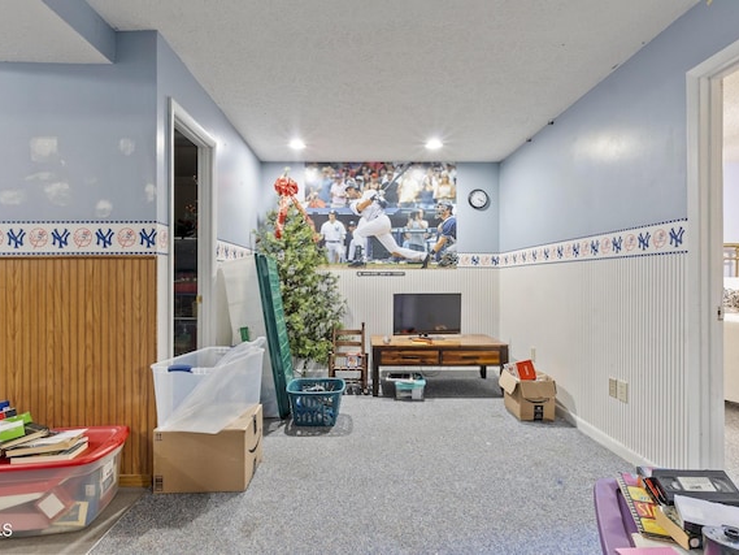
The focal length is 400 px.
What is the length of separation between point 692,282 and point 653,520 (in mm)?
1512

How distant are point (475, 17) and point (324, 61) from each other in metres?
0.93

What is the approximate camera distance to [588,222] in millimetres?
2956

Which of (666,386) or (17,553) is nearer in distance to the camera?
(17,553)

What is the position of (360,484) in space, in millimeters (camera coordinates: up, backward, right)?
(-1127, -2191, -52)

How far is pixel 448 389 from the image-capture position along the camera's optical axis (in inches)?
160

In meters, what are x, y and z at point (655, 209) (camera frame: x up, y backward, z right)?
(0.38, -2.33, 1.62)

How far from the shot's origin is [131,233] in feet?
7.12

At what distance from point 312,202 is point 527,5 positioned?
3037mm

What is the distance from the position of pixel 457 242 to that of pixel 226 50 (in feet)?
10.5

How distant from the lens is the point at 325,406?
3020 millimetres

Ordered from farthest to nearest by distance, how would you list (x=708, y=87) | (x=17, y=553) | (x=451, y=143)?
(x=451, y=143), (x=708, y=87), (x=17, y=553)

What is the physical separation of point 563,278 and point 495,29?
196 cm

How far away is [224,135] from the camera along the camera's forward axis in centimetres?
329

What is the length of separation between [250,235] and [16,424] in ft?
8.44

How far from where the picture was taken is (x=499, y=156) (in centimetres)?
453

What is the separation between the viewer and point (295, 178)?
4636 millimetres

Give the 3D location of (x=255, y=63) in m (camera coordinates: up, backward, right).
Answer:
(1.35, -2.52, -0.72)

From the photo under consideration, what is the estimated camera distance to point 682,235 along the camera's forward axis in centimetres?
213

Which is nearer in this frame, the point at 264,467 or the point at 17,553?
the point at 17,553

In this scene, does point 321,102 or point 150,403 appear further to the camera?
point 321,102

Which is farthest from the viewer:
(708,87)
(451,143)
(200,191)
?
(451,143)

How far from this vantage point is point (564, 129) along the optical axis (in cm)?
331
